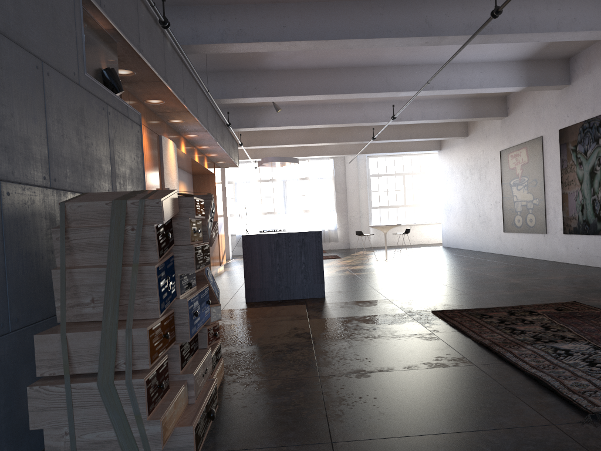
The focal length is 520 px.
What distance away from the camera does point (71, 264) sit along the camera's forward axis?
2403 millimetres

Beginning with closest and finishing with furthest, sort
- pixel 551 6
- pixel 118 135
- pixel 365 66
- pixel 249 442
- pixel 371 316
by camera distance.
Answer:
pixel 249 442 < pixel 118 135 < pixel 371 316 < pixel 551 6 < pixel 365 66

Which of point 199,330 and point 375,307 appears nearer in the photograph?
point 199,330

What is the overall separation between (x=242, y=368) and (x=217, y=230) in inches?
42.2

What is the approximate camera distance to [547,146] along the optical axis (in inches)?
434

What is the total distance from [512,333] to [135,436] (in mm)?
3403

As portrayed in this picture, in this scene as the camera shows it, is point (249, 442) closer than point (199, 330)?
Yes

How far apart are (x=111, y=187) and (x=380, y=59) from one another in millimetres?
6747

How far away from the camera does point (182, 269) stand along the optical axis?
276cm

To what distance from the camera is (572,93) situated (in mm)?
9965

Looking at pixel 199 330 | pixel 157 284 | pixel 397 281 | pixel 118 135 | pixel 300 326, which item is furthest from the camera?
pixel 397 281

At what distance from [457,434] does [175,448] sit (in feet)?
4.35

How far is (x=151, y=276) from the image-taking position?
2.37m

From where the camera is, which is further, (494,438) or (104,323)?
(494,438)

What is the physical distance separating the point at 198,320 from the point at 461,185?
14.8m

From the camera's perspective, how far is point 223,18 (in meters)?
6.75

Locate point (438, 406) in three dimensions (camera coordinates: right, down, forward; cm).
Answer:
(64, 95, 290)

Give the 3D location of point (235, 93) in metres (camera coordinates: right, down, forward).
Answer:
(-1.61, -2.66, 9.63)

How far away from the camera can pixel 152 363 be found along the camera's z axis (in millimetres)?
2231

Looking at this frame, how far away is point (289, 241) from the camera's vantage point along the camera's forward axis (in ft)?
24.4

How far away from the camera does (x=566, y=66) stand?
10.00 meters

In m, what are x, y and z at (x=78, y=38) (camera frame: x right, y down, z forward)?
(-1.58, -1.28, 3.36)

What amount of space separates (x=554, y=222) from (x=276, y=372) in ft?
29.3
